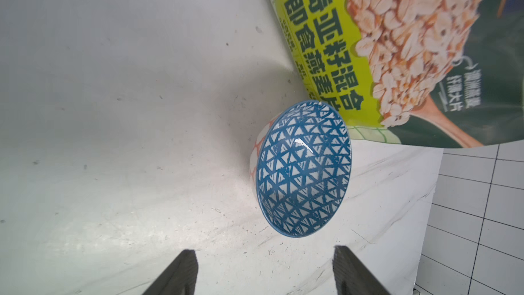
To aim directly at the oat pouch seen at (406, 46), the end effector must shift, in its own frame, up.
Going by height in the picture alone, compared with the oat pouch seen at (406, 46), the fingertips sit lower.
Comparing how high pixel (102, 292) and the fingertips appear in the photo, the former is lower.
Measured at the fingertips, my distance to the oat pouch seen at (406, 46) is 17.0 centimetres.
